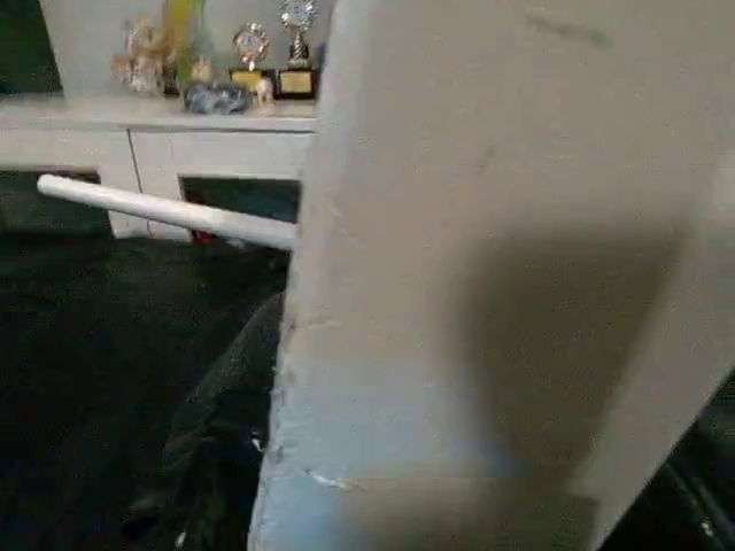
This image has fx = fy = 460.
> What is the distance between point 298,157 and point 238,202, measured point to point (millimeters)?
112
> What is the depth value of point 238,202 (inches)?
23.9
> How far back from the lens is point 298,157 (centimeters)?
55.5
